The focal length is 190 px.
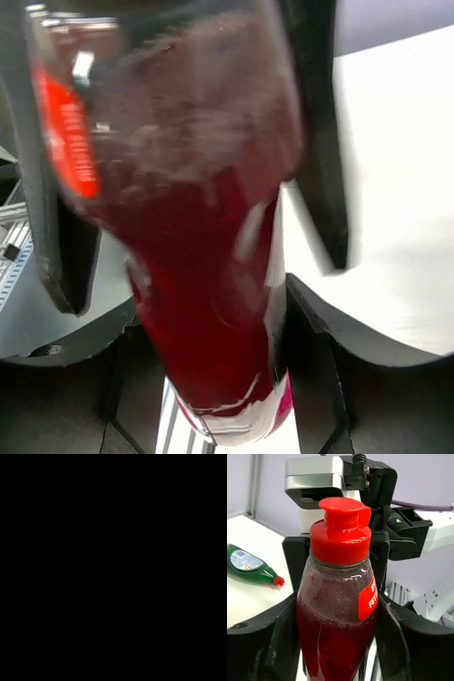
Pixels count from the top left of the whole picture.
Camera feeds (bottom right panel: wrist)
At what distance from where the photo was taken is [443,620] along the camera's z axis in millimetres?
724

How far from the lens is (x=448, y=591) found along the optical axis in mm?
399

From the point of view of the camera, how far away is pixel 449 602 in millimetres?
402

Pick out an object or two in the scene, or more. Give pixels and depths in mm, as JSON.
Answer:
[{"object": "dark green bottle", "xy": [244, 564], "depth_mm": 519}]

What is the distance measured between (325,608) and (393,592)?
2.289 ft

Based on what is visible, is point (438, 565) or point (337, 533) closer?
point (337, 533)

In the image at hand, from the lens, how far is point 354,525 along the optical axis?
0.300ft

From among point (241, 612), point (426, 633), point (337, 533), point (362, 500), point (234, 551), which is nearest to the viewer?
point (426, 633)

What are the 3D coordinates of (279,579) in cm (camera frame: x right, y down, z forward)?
(-17.9, 3.4, 53.8)

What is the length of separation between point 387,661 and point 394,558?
0.179 metres

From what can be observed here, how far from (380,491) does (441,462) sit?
459 millimetres

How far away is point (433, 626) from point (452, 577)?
0.391 meters

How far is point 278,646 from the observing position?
8.0 cm

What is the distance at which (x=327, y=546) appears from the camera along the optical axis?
0.296ft

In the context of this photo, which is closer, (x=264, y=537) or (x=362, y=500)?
(x=362, y=500)

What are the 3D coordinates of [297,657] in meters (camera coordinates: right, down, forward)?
(-0.027, 0.056, 0.114)

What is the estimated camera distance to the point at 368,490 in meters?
0.208

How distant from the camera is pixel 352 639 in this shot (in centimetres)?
10.4
